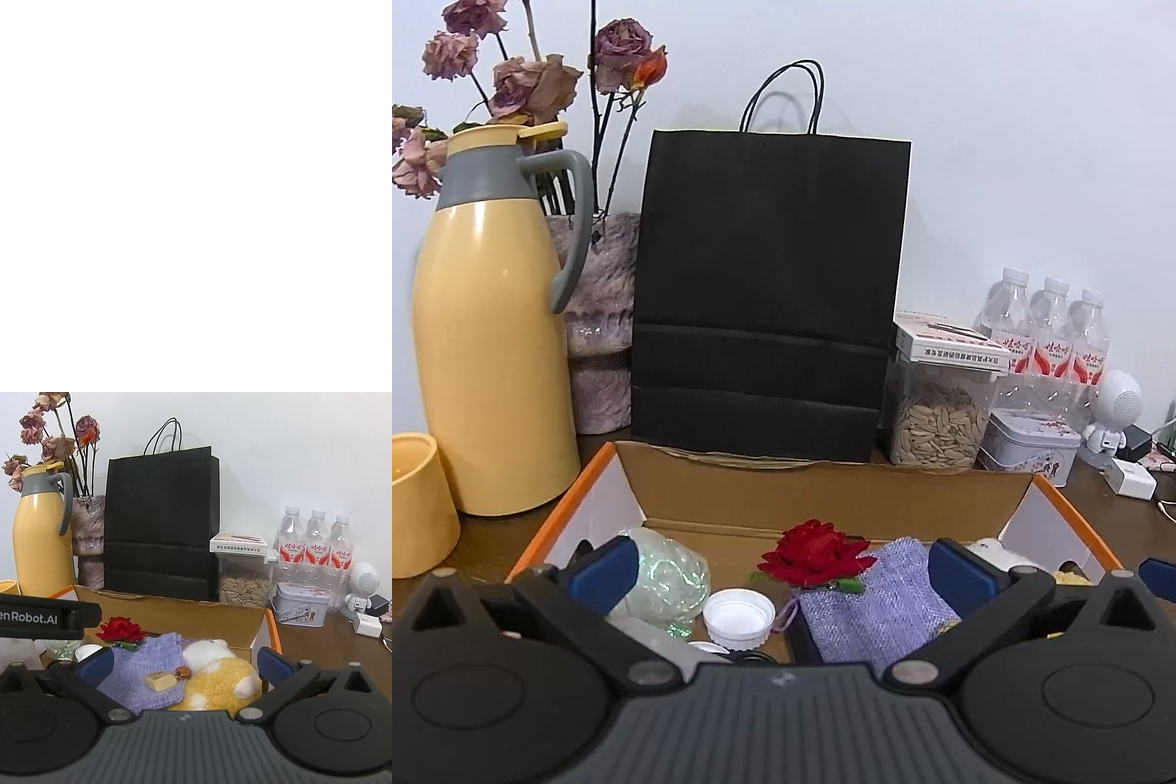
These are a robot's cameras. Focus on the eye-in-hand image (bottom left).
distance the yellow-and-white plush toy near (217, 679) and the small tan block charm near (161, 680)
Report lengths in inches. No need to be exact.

2

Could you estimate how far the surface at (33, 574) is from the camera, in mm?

362

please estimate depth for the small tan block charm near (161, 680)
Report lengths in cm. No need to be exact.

18

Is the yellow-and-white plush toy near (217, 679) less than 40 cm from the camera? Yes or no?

Yes.

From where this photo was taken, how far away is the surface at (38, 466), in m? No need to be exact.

0.32

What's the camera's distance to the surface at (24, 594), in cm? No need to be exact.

37

